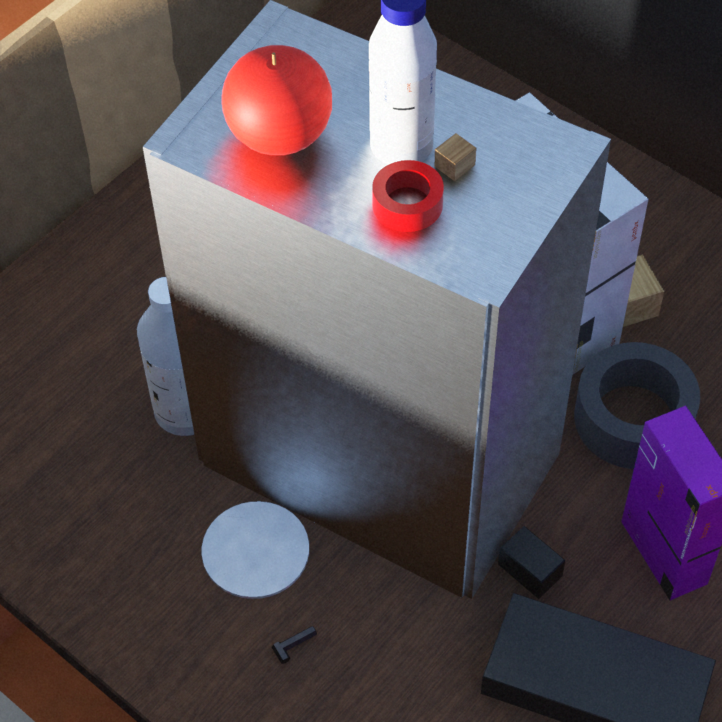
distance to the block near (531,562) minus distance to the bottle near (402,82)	0.3 meters
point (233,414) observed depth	1.5 meters
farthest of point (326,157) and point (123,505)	Point (123,505)
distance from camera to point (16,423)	1.6 meters
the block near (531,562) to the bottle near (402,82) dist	0.5 meters
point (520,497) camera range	1.5 meters
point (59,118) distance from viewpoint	1.7 meters
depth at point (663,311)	1.7 meters
